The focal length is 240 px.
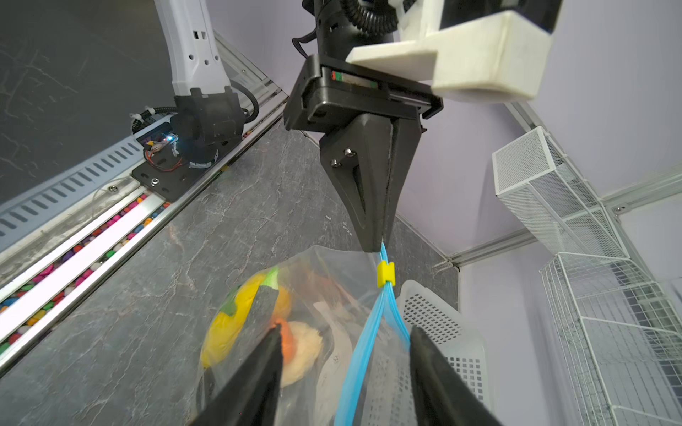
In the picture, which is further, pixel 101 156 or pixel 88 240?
pixel 101 156

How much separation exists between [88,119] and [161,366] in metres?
0.365

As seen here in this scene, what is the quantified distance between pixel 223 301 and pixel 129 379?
0.403 feet

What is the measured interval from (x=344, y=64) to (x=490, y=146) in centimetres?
57.4

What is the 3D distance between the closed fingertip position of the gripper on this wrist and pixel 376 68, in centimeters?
13.4

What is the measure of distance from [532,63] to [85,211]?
0.488m

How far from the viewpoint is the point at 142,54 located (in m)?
0.472

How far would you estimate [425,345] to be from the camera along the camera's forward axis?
80 mm

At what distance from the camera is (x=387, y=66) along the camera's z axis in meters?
0.131

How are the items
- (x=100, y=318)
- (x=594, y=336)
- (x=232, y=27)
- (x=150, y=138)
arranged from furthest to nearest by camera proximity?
(x=232, y=27) → (x=594, y=336) → (x=150, y=138) → (x=100, y=318)

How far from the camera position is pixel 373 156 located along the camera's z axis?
5.58 inches

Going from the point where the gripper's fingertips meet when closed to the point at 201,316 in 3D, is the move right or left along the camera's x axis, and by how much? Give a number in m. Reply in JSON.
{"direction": "left", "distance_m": 0.208}

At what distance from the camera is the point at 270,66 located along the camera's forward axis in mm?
642

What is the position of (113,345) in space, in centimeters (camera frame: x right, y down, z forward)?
(-27.9, 15.8, 28.8)

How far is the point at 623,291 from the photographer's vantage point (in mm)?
454

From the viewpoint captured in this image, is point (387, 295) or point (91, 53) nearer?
point (387, 295)

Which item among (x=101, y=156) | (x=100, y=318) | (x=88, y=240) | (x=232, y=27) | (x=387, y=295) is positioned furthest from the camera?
(x=232, y=27)

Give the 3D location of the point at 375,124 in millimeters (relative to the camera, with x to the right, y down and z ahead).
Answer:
(18, -44, 138)

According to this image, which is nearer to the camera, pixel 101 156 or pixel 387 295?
pixel 387 295

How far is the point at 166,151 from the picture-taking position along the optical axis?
41.4 cm

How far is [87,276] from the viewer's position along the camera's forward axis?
0.997 feet

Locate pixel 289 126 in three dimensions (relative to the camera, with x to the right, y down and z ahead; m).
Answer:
(-0.039, -0.052, 0.170)

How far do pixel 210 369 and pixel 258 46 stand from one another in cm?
66.3

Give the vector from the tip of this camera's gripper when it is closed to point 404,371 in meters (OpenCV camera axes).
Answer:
(0.096, 0.198, 0.287)

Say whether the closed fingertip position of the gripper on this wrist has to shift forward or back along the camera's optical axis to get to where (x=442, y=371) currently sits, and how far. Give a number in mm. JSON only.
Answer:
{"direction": "back", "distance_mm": 25}

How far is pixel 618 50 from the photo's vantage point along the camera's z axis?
16.29 inches

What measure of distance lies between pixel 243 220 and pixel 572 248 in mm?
663
